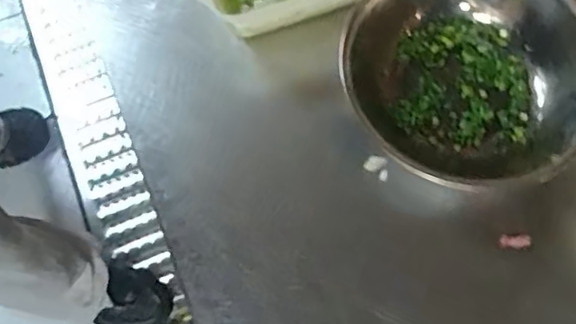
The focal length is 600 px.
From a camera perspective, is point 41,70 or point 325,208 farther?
point 41,70

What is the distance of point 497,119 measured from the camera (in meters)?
0.469

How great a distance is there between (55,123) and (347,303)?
109.8 cm

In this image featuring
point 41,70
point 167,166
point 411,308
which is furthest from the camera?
point 41,70

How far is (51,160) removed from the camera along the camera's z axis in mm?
1318

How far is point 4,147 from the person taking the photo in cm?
123.5

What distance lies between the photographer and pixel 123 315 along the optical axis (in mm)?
1169

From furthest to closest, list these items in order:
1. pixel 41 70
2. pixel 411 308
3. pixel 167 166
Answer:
pixel 41 70 → pixel 167 166 → pixel 411 308

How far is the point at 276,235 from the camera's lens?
451 millimetres

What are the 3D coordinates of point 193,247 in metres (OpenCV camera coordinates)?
(-0.070, 0.063, 0.444)

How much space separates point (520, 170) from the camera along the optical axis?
41.0 cm

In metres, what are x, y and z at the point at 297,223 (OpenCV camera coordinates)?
(0.007, 0.046, 0.456)

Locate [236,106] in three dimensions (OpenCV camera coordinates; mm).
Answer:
(-43, -46, 489)

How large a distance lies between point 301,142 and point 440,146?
10.8 centimetres

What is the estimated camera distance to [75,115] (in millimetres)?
1356

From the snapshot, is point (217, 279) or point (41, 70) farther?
point (41, 70)

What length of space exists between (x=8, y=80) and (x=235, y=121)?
1.106 metres

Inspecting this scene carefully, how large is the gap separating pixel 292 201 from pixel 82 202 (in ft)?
3.101

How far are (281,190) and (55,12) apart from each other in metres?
1.221

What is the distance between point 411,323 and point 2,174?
1112 millimetres

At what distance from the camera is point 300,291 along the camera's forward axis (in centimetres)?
43.5

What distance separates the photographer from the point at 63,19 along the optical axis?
1457mm
